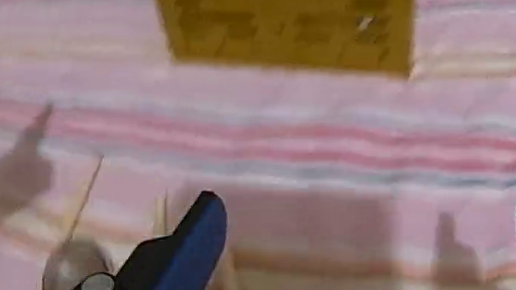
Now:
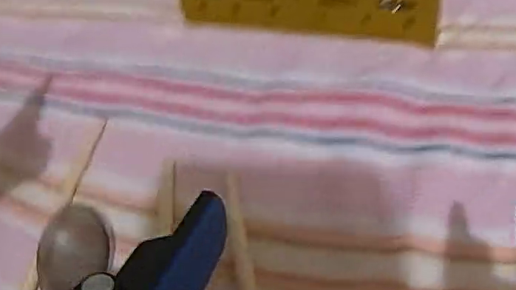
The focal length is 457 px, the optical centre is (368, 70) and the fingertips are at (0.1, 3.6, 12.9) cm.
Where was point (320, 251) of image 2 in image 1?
[302, 276]
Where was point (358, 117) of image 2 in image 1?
[336, 149]
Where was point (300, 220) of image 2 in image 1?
[284, 246]
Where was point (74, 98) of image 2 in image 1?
[69, 135]
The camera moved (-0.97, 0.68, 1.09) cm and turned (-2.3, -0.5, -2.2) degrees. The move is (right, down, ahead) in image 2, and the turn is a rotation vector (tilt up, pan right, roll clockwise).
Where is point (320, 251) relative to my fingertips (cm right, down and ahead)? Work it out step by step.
Match in image 1: (302, 276)
Lens distortion: too large to triangulate
Depth ≈ 15.0 cm
Right of the camera ≈ -1.7 cm
Down from the camera ≈ 6.3 cm
From the fingertips = (right, down, depth) − fingertips = (-1.7, 6.3, 15.0) − (0.1, 3.6, 12.9) = (-1.8, 2.7, 2.1) cm
Would the fingertips close on that exact spot? no
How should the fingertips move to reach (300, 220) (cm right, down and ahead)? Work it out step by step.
Match in image 1: (284, 246)
Lens distortion: too large to triangulate
Depth ≈ 15.9 cm
Right of the camera ≈ -2.5 cm
Down from the camera ≈ 5.4 cm
From the fingertips = (right, down, depth) − fingertips = (-2.5, 5.4, 15.9) − (0.1, 3.6, 12.9) = (-2.6, 1.8, 3.0) cm
Would the fingertips close on that exact spot? no
